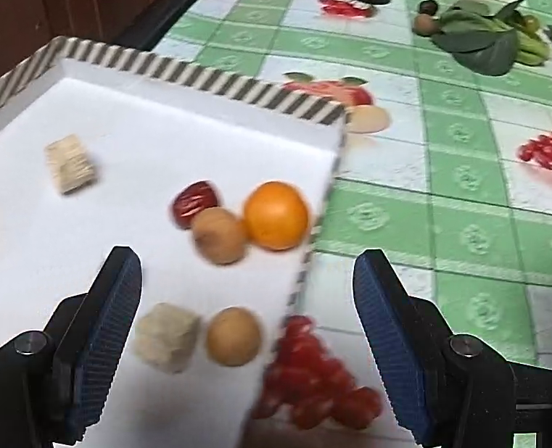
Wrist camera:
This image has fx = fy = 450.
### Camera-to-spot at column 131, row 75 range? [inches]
11.6

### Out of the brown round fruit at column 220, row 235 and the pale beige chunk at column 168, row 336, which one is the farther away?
brown round fruit

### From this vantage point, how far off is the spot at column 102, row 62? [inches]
11.6

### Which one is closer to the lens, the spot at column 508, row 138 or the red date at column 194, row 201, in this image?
red date at column 194, row 201

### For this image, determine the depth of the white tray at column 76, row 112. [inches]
11.4

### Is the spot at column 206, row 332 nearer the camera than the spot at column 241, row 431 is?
No

